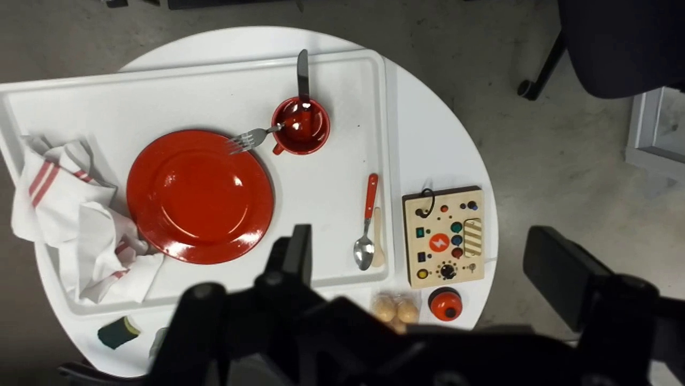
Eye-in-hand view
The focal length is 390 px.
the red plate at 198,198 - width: 26 cm.
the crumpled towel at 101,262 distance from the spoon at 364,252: 46 cm.
